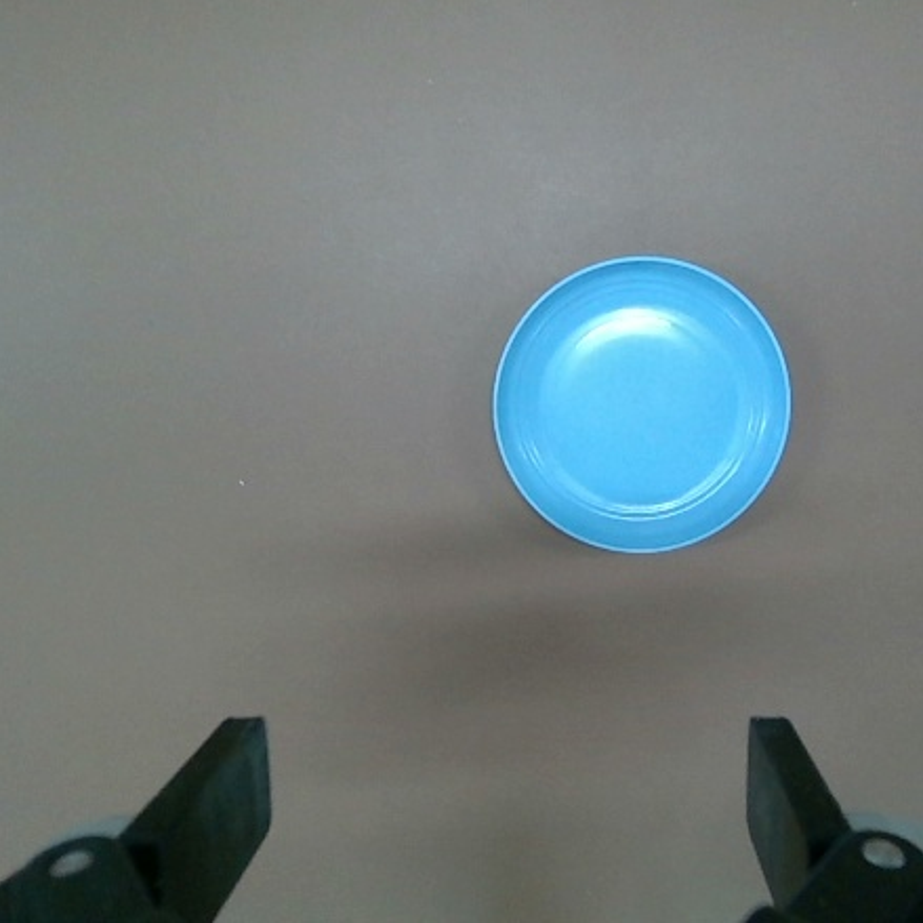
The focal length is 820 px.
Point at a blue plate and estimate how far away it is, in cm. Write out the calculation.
Pixel: (642, 402)
Opposite edges: (493, 404), (791, 404)
Size in the image = 791 - 493 = 298 px
Real size ≈ 19.8 cm
Distance = focal length × real size / size in the image = 820 × 19.8 / 298 = 54.5 cm
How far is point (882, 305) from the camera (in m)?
0.558
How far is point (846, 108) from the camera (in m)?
0.541
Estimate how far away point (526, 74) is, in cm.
53.7
